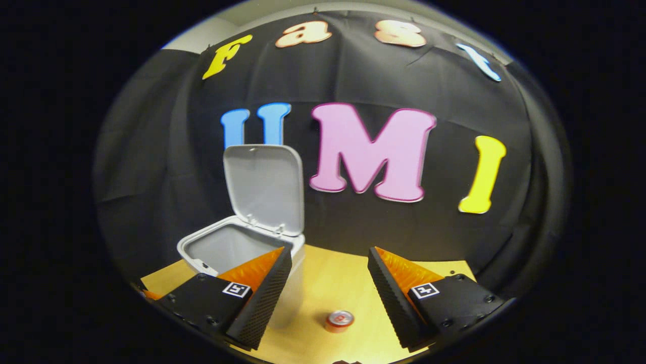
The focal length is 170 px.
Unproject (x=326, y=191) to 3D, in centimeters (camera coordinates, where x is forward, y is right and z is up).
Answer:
(50.3, 0.9, -3.3)

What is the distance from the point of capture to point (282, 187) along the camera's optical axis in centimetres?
26.6

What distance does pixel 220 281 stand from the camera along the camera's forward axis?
0.063m

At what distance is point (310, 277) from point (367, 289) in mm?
203

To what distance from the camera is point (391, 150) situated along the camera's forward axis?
40.8cm

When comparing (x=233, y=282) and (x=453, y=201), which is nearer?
(x=233, y=282)

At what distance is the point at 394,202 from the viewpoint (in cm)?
45.1

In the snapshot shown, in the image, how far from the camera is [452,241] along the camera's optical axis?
42.0 cm

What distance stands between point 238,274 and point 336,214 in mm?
458

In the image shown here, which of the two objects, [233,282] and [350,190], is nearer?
[233,282]

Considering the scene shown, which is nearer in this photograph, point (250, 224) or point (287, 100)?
point (250, 224)

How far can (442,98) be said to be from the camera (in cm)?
32.4

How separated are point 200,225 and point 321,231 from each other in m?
0.612

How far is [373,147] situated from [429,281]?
403 mm

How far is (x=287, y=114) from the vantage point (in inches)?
18.47

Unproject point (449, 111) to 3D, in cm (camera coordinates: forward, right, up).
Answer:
(32.8, 38.0, 24.6)

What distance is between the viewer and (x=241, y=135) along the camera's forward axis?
1.694ft
